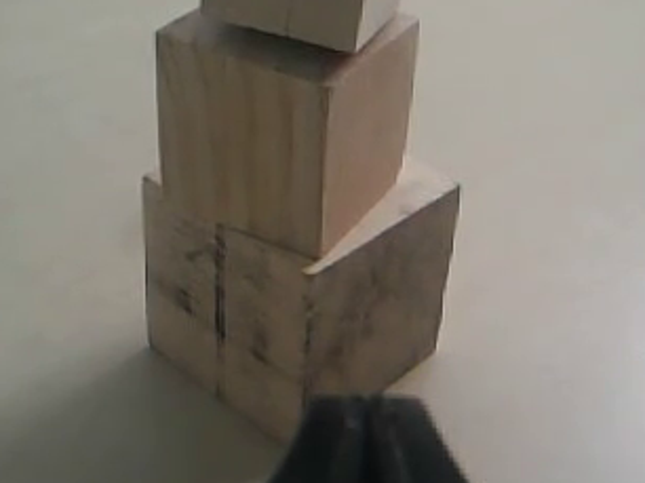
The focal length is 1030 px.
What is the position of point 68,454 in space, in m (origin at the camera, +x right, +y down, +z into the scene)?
(-0.086, 0.072, 0.363)

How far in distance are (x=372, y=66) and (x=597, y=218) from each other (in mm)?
225

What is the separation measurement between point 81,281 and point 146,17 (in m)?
0.26

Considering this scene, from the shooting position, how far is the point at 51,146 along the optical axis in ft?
1.71

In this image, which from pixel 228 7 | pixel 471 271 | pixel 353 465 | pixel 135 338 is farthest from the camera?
pixel 471 271

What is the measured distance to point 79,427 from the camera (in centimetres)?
37.3

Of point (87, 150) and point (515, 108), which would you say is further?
point (515, 108)

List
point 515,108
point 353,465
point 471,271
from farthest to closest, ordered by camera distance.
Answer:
point 515,108
point 471,271
point 353,465

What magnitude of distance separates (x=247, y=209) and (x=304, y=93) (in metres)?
0.05

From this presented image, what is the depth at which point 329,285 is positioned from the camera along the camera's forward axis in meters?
0.33

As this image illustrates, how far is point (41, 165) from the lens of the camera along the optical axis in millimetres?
507

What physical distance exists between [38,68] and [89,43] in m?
0.04

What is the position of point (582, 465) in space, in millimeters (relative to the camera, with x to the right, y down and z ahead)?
(92, 78, 367)

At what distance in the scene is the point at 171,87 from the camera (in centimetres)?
31.7

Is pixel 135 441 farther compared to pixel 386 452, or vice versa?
pixel 135 441

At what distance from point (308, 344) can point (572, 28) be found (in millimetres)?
408

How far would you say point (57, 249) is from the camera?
454 mm

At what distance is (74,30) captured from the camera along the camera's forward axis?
2.057 feet

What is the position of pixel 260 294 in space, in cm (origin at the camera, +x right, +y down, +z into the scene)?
(-2.0, 1.7, 34.0)

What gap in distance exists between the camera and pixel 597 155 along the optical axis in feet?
1.77

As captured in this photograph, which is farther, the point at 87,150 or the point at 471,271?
the point at 87,150

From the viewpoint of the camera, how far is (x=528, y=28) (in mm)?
664

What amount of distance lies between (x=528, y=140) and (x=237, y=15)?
29.2 cm
